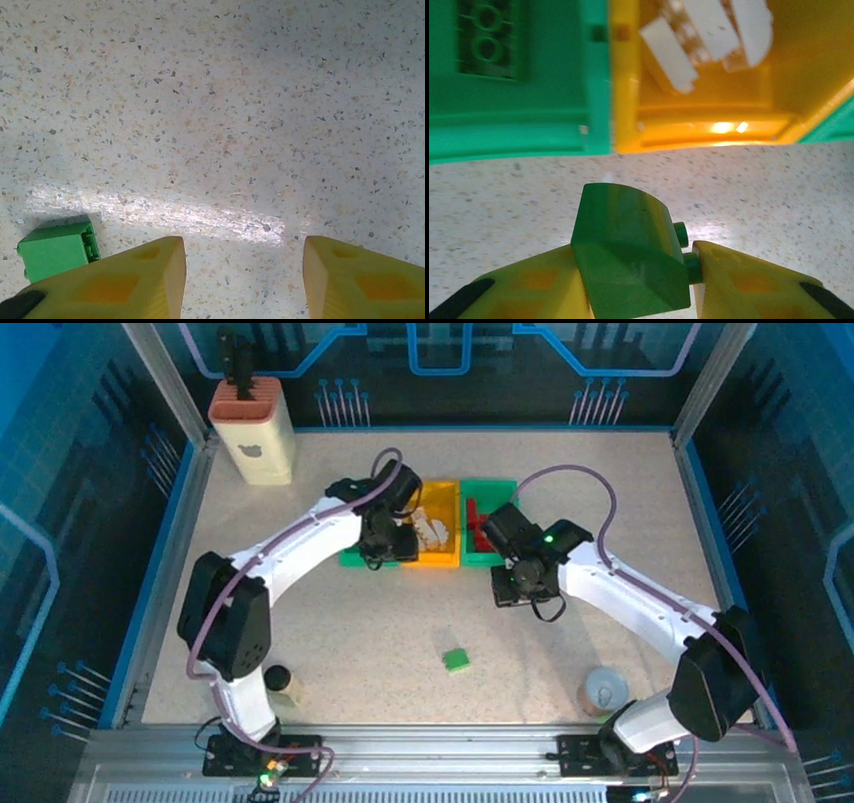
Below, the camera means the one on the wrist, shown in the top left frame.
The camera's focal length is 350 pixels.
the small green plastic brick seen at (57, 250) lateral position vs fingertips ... 109 millimeters to the left.
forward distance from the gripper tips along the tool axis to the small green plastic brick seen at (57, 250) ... 82 millimeters.
